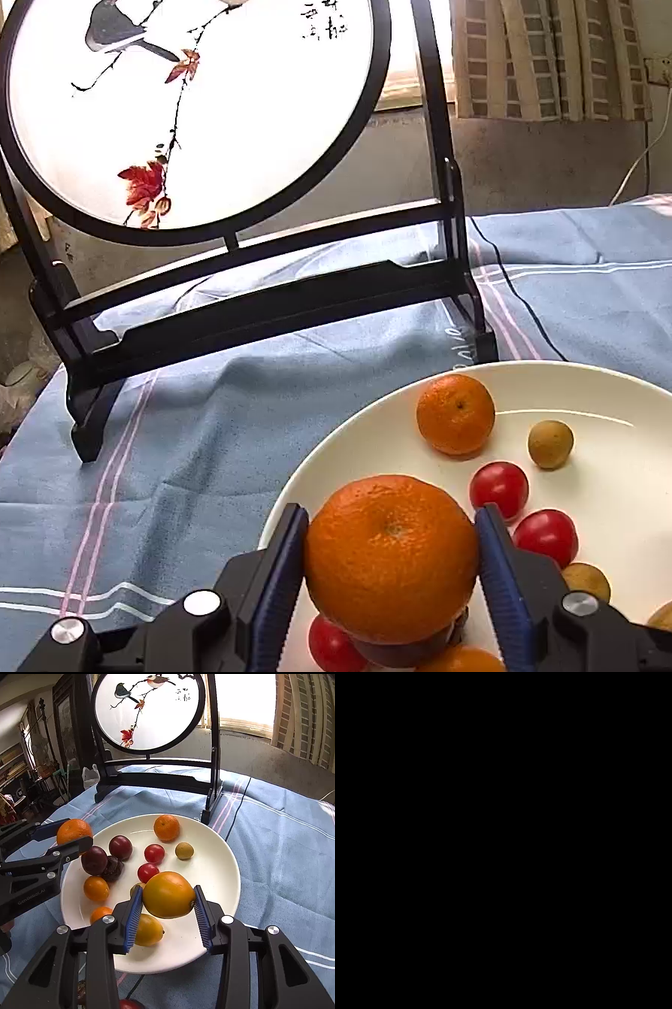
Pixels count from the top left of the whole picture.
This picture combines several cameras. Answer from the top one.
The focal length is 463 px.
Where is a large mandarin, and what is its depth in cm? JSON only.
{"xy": [392, 558], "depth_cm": 9.8}
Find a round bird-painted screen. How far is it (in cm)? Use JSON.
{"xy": [185, 66], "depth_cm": 23.3}
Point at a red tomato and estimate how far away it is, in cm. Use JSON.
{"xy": [336, 648], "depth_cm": 16.2}
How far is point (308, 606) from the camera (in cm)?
19.3
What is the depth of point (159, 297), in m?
0.517
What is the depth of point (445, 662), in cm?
14.7
